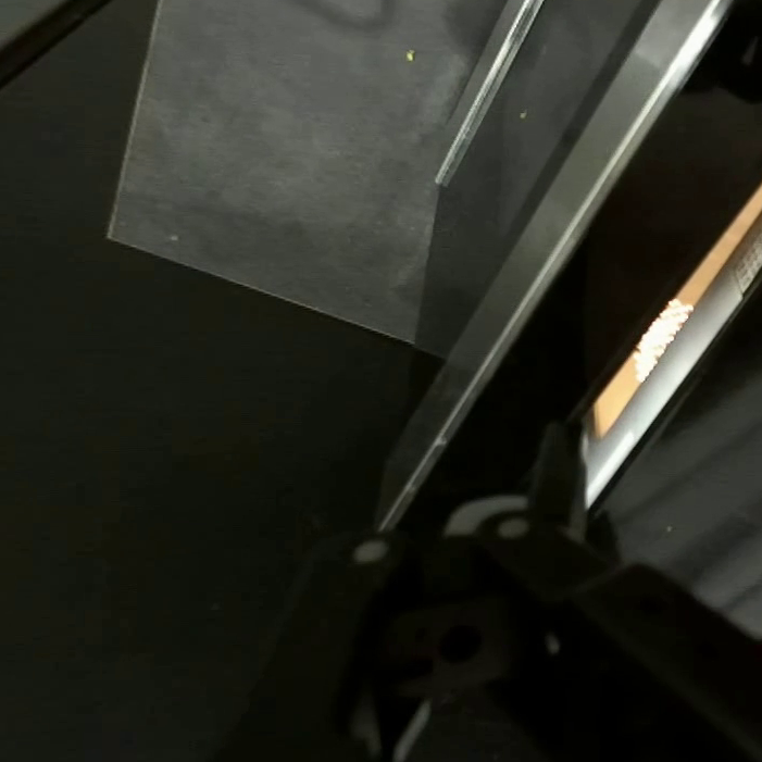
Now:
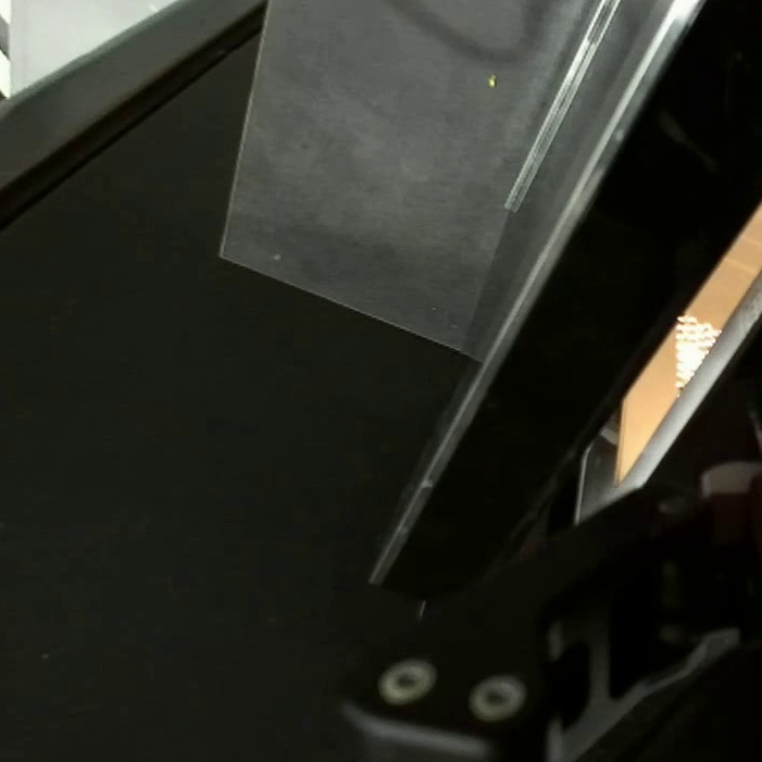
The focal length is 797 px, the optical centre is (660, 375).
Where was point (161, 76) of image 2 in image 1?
[11, 42]
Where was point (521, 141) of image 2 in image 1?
[440, 116]
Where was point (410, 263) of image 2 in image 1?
[321, 241]
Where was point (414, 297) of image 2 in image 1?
[326, 276]
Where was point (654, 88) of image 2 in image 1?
[697, 67]
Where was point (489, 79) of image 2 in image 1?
[407, 54]
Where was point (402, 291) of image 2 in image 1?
[313, 271]
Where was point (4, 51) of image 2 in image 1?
out of view
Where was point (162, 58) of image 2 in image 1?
[9, 22]
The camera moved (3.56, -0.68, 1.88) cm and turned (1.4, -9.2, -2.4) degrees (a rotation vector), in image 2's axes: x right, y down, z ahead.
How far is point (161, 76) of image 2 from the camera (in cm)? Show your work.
In image 1: (11, 42)
Lens distortion: small
Corrected for the turn = (11, 42) rotated by (-1.4, 9.2, 2.4) degrees = (217, 76)
Disparity in x = 217 - 161 = 56 px
Pixels from centre = 217 - 660 = -443 px
Depth = (focal length · move right - pixels from centre · move ahead) / disparity = (797 · 3.56 - (-443) · 1.88) / 56 = (2837.32 - (-832.84)) / 56 = 3670.16 / 56 = 65.5 cm
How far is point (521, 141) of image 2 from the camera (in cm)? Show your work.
In image 1: (440, 116)
Lens distortion: small
Corrected for the turn = (440, 116) rotated by (-1.4, 9.2, 2.4) degrees = (584, 139)
Disparity in x = 584 - 521 = 63 px
Pixels from centre = 584 - 660 = -76 px
Depth = (focal length · move right - pixels from centre · move ahead) / disparity = (797 · 3.56 - (-76) · 1.88) / 63 = (2837.32 - (-142.88)) / 63 = 2980.2 / 63 = 47.3 cm
